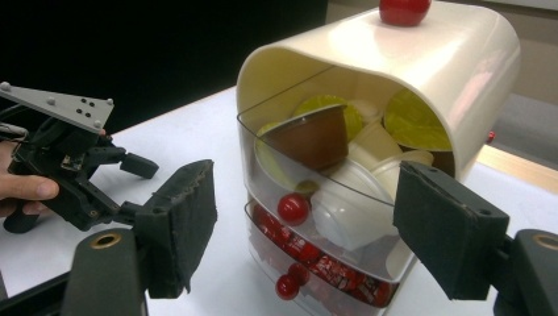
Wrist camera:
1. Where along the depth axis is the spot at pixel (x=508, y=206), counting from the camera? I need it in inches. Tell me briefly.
Depth: 13.2 in.
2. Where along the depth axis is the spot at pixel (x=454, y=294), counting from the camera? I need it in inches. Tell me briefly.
Depth: 2.8 in.
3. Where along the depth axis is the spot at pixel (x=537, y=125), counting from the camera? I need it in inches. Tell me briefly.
Depth: 68.0 in.
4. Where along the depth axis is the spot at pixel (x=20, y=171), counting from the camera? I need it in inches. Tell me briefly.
Depth: 9.8 in.
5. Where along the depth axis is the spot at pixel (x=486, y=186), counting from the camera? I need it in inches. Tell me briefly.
Depth: 14.2 in.
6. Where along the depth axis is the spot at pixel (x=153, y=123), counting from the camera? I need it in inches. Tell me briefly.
Depth: 18.4 in.
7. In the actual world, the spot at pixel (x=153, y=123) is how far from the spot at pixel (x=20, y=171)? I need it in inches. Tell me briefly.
Straight line: 9.1 in.
